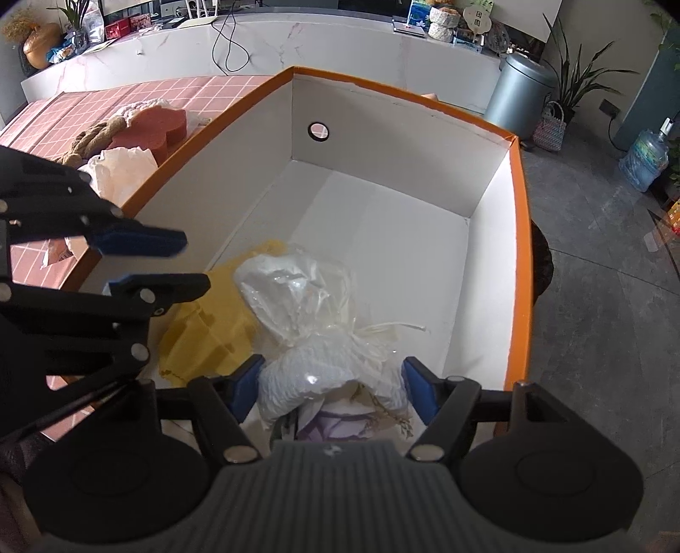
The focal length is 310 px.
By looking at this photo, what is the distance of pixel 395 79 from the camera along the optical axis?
4.086ft

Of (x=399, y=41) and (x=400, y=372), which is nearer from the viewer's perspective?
(x=400, y=372)

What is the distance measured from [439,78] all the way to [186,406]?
1587 millimetres

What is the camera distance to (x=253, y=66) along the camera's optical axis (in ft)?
4.11

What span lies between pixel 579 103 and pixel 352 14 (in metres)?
1.41

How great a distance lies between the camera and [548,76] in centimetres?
87.3

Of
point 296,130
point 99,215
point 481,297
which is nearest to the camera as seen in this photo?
point 99,215

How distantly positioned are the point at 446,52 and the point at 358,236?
135.6 centimetres

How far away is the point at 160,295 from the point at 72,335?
0.166 ft

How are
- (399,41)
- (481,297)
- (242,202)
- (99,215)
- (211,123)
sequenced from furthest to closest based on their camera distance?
(399,41) → (242,202) → (481,297) → (211,123) → (99,215)

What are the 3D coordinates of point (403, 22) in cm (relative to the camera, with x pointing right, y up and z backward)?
(34.1, 130.5, -114.6)

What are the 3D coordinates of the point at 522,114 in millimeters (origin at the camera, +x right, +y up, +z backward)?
(802, 736, -1040)

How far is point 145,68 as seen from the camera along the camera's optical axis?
1.21 metres

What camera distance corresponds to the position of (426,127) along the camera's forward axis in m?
0.25

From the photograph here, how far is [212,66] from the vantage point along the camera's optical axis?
1.24m

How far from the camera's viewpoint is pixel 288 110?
10.81 inches

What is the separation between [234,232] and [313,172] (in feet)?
0.36

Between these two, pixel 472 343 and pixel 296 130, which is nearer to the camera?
pixel 472 343

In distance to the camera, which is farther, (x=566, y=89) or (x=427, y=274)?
(x=566, y=89)

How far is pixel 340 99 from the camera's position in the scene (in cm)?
25.6

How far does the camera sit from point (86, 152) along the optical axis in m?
0.27

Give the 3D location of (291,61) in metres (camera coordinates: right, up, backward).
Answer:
(-0.204, 1.062, -1.220)

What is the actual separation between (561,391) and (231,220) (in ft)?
2.80
